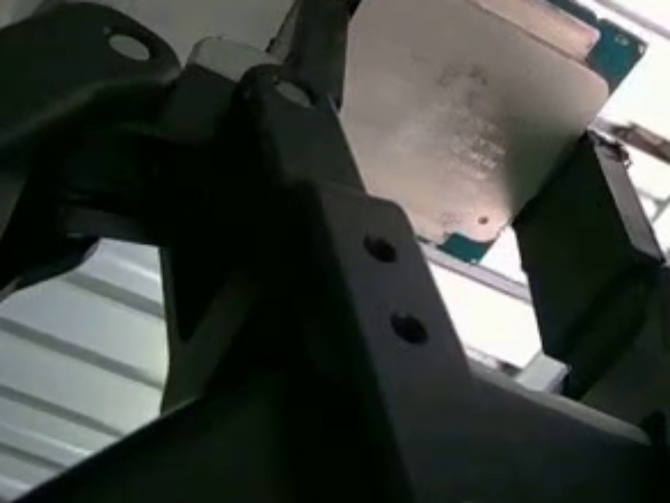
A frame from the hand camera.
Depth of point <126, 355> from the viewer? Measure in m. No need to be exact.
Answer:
The depth is 0.40 meters.
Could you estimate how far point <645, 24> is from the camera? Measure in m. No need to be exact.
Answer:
0.28 meters, roughly.
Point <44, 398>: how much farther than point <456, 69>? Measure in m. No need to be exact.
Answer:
My estimate is 0.28 meters.
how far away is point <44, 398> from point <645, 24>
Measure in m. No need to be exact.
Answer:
They're about 0.30 meters apart.
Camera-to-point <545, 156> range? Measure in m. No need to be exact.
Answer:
Somewhere near 0.15 meters.
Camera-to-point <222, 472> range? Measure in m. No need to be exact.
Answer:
Close to 0.07 meters.
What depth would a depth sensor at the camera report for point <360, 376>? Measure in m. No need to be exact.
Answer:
I'd estimate 0.07 meters.
